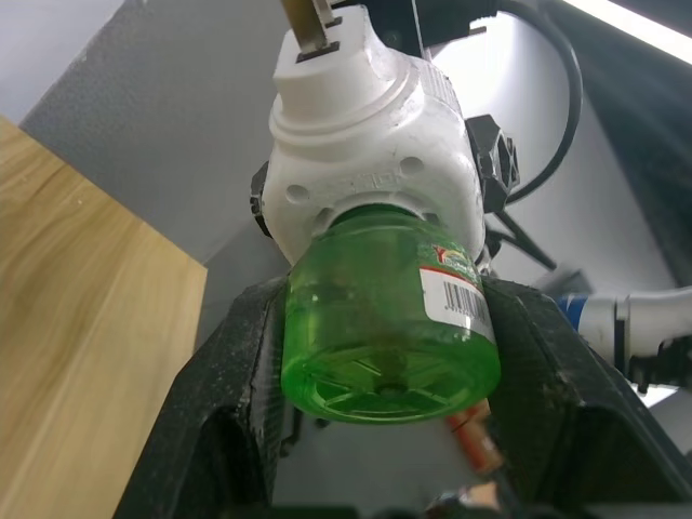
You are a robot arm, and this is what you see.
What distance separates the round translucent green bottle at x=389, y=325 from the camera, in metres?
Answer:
0.067 m.
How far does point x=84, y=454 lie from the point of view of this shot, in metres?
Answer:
0.281 m.
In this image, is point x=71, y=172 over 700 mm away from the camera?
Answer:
No.
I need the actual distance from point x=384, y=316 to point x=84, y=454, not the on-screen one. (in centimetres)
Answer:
30.3 cm.
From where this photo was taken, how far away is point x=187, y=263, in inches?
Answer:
21.6 in.
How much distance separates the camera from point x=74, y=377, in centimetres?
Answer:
31.4 cm.
